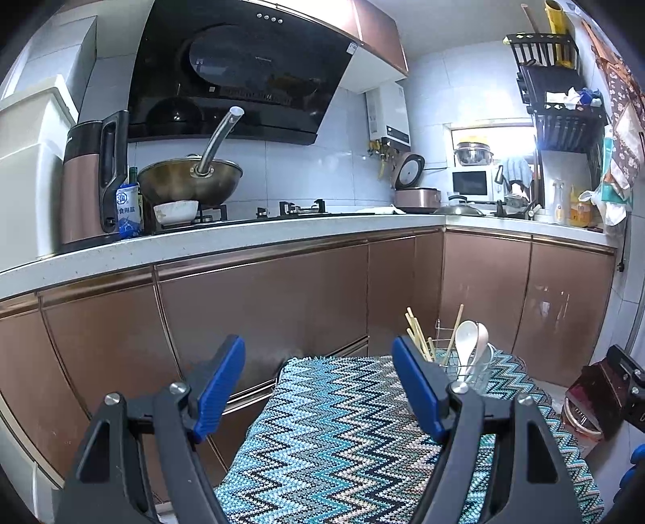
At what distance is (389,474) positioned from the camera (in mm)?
259

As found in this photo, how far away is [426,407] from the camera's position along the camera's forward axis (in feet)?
0.257

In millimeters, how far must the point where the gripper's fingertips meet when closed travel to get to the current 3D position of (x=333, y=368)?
457

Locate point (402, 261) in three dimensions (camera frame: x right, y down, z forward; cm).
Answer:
(30.1, -3.7, 85.6)

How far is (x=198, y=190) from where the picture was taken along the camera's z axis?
1.813ft

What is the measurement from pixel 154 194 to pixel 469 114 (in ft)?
6.098

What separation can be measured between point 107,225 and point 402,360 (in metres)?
0.503

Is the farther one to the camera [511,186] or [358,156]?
[358,156]

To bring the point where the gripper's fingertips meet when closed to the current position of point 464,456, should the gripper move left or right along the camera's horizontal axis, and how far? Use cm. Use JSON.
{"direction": "right", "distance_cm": 4.2}

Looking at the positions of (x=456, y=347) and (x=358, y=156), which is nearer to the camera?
(x=456, y=347)

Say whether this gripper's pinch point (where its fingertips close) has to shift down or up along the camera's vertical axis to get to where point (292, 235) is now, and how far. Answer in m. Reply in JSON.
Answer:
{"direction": "up", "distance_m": 0.113}

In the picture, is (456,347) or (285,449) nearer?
(285,449)

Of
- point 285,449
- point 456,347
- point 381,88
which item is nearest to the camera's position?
point 285,449

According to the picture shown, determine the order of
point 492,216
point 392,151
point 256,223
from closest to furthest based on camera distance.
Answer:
point 256,223 → point 492,216 → point 392,151

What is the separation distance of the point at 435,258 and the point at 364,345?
0.561 metres

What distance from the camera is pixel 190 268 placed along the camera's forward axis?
40.6 cm

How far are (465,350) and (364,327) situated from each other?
431 mm

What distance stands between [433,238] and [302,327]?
2.406 ft

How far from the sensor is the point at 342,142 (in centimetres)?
132.2

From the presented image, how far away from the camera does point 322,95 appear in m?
0.922

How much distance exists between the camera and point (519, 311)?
2.730ft

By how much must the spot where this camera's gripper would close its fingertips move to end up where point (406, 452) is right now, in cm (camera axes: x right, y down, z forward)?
(13.7, 24.9, 16.4)

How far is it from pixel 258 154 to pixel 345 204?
594 mm

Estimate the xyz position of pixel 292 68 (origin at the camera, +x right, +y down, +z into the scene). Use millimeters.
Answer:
(-106, -800, 727)

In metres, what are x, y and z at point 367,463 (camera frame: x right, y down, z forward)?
(0.073, 0.289, 0.286)

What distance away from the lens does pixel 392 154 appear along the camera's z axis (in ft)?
5.055

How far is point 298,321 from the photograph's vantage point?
0.591 metres
